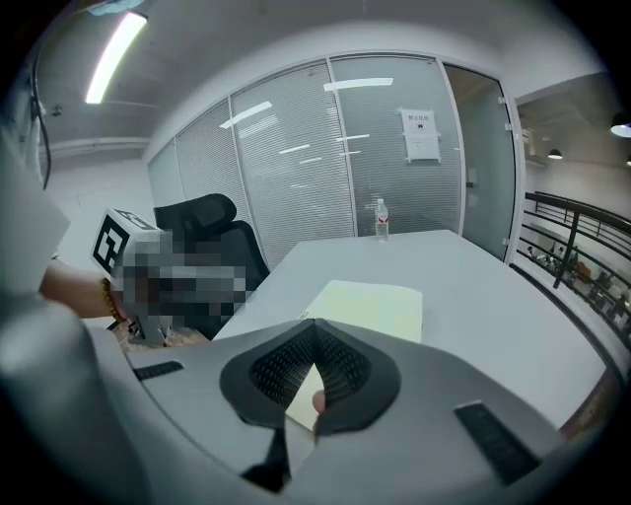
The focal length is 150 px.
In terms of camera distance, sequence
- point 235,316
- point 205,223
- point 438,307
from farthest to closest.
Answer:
point 205,223
point 235,316
point 438,307

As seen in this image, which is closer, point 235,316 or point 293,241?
point 235,316

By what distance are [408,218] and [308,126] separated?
1.200m

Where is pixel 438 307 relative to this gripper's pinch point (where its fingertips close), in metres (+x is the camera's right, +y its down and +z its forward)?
(0.314, 0.096, 0.196)

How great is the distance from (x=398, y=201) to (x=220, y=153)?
187.7 cm

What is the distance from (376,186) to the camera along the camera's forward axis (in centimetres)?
117.4

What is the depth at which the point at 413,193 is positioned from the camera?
1120 mm

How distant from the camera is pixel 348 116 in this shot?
989 mm

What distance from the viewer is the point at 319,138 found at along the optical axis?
43.36 inches

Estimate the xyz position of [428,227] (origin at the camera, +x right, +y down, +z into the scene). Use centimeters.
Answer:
(103.1, -19.7, 119.2)

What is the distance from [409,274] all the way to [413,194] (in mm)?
1013

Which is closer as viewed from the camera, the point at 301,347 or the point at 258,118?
the point at 301,347

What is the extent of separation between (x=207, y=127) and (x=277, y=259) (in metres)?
1.781

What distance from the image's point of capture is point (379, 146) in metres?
1.039

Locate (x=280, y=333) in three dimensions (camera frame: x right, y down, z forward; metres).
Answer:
(-0.022, 0.051, 0.081)

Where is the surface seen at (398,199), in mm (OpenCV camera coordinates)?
(709, -425, 1170)

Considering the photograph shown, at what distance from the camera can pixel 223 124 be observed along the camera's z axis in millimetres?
1160

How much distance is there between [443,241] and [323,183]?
3.287ft

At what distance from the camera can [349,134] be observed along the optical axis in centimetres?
104.8

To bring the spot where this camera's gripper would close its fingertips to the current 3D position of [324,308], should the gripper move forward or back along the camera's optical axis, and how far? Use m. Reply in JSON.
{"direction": "forward", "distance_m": 0.220}

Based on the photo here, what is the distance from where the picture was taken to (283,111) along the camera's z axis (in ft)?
3.444

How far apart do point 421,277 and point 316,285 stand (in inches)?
13.87

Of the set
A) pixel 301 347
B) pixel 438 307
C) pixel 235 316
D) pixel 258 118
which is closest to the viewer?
pixel 301 347

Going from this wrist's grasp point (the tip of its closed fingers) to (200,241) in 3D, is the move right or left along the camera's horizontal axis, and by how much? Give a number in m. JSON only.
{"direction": "left", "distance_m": 0.445}

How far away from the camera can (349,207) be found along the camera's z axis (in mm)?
1279

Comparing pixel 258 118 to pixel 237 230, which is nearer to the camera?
pixel 237 230

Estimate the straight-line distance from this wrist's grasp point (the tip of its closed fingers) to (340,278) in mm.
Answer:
426
